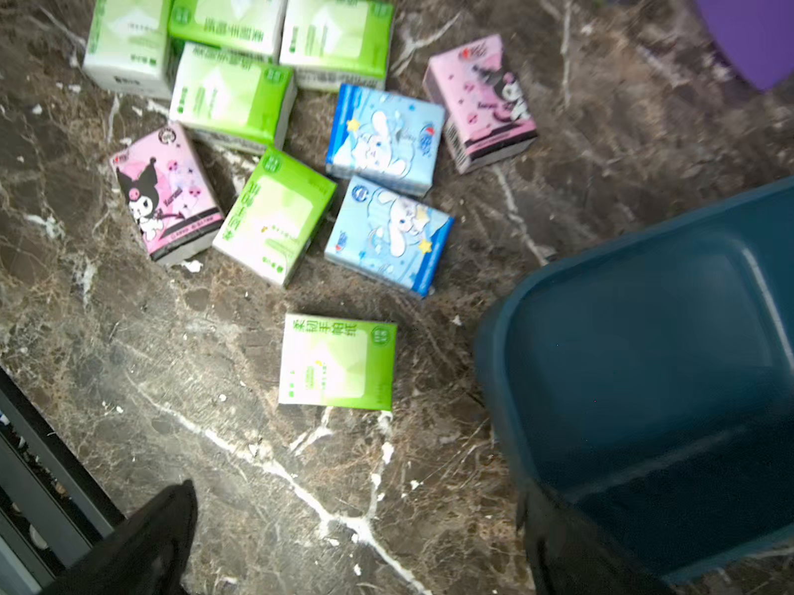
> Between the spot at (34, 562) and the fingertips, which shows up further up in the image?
the fingertips
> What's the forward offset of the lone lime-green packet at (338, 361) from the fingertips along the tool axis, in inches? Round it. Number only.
4
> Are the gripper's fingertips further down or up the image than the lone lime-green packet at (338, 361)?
down
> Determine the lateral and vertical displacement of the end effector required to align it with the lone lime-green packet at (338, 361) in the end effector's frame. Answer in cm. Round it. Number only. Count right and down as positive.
[-1, 4]
